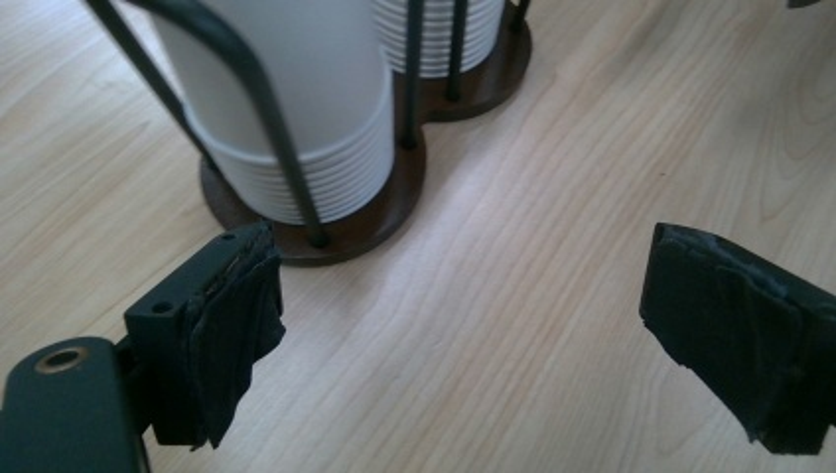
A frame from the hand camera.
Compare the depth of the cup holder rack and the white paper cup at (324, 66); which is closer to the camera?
The white paper cup.
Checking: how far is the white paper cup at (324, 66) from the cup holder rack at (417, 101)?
2.5 inches.
